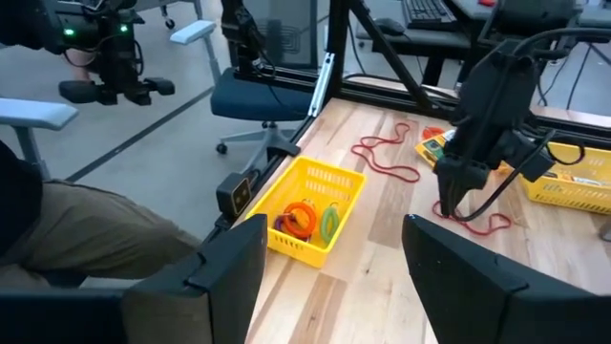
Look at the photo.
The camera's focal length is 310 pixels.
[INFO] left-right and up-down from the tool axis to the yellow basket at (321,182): right 13 millimeters, down 129 millimeters
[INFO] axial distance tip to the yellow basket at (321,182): 352 millimeters
